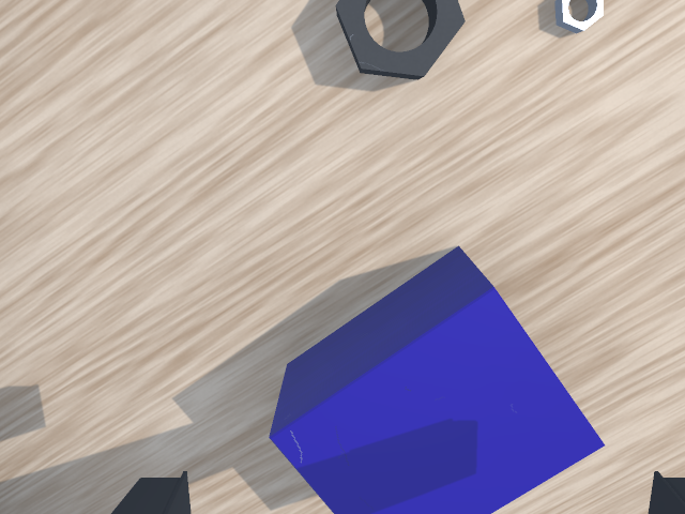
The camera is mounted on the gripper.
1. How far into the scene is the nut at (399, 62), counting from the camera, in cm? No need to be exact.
13 centimetres
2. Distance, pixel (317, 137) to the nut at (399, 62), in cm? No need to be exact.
3 centimetres
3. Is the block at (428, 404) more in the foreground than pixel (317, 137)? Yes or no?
yes
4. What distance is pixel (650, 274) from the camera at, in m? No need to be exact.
0.16 metres
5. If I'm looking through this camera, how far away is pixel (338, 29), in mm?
142 millimetres
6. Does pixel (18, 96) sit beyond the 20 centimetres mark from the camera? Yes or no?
no
